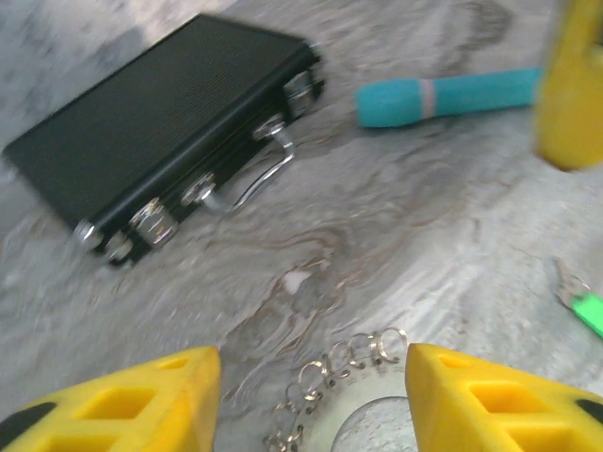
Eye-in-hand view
If the image is split into two equal columns numbered 0 and 1 from the left, which holds the metal handle at (x=202, y=192), column 0 or column 1?
(1) column 0 (2) column 1

(1) column 0

If the teal pen-like cylinder at (x=399, y=103) were shoved to the left across the picture, would it head toward the edge or the middle?
(1) the edge (2) the middle

(2) the middle

Would a block dropped immediately to the image-right of the teal pen-like cylinder at (x=399, y=103) crowd the space between the teal pen-like cylinder at (x=399, y=103) and the metal handle at (x=202, y=192)?
(1) no (2) yes

(1) no

